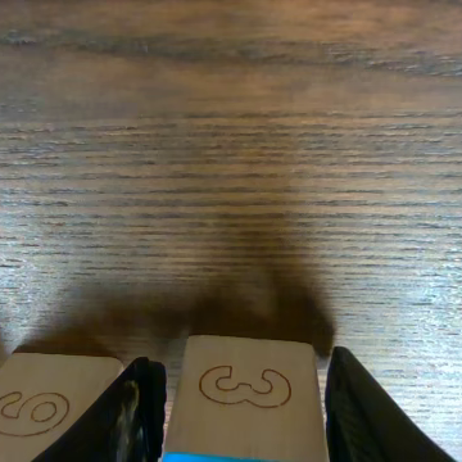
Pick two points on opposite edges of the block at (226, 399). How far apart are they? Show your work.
Physical size: about 2.9 cm
Endpoints: (176, 399), (320, 399)
Apparent size = 320 - 176 = 144 px
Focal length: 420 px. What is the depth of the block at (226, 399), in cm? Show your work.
Distance from the camera = focal length * physical size / apparent size = 420 * 2.9 / 144 = 8.5 cm
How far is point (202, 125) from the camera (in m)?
0.076
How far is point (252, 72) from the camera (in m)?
0.071
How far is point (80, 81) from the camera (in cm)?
7.4
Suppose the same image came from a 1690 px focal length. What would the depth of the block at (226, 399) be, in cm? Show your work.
Distance from the camera = focal length * physical size / apparent size = 1690 * 2.9 / 144 = 34.0 cm
